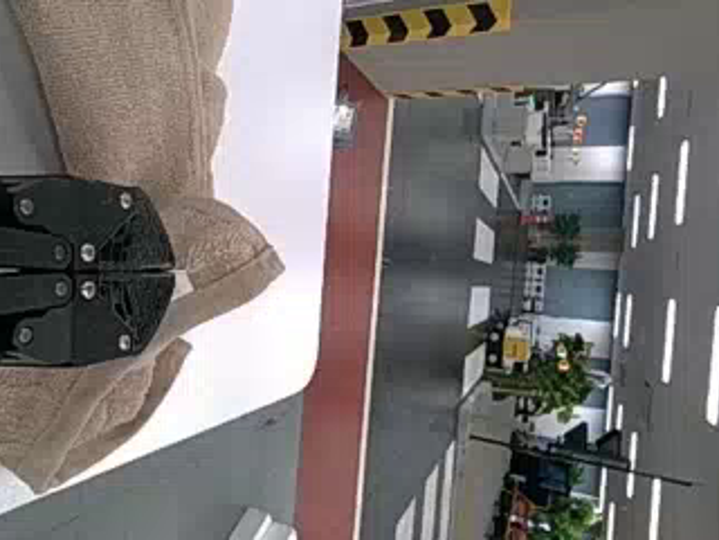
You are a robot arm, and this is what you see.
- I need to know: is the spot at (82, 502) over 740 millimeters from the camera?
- yes
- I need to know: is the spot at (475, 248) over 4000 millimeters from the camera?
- yes
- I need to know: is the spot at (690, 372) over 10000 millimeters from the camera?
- no
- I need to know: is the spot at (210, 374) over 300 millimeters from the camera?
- yes
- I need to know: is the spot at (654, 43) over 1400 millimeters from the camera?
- yes
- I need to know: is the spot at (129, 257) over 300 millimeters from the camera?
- no
